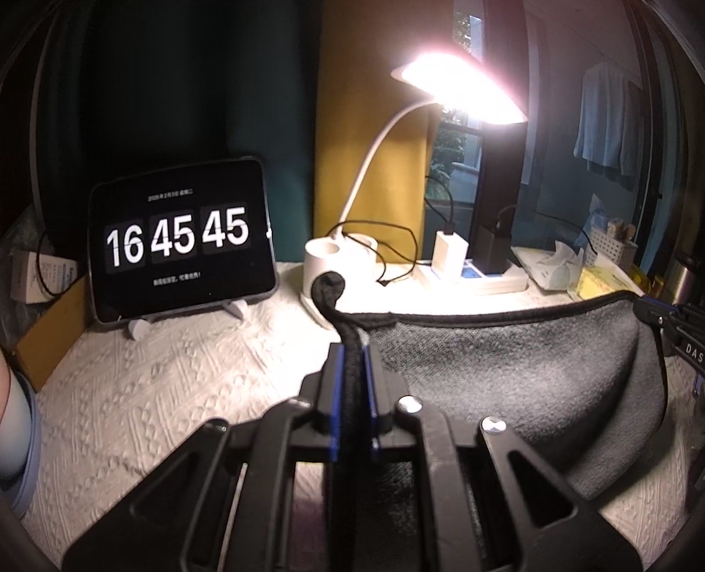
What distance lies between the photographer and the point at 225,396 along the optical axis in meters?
0.203

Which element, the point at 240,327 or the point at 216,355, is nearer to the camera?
the point at 216,355

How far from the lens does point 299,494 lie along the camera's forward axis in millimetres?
139

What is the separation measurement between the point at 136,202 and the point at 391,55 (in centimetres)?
35.6

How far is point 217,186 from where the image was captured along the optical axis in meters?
0.294

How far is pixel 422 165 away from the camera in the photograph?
0.310 m

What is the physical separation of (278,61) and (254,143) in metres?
0.116

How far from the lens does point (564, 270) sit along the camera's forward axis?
14.55 inches

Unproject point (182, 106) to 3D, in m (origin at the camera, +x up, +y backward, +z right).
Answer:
(0.236, -0.246, -0.224)

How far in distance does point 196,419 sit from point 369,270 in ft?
0.835

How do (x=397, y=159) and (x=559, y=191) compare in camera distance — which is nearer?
(x=397, y=159)

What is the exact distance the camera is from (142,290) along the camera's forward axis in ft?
0.832

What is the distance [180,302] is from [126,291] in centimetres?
7.6

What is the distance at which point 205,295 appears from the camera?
29.0 centimetres

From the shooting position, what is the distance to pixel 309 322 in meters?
0.302

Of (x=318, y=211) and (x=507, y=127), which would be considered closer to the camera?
(x=318, y=211)

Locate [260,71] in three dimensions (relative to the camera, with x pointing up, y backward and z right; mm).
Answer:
(267, -244, -115)

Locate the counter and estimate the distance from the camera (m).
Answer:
(176,375), 0.211 m
